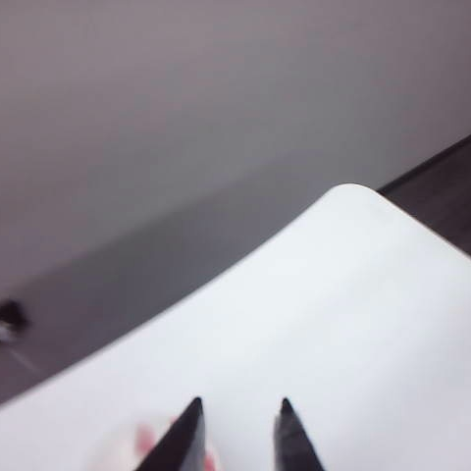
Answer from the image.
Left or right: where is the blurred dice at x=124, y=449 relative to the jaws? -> Left
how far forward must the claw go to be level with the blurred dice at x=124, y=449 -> 19.3 cm
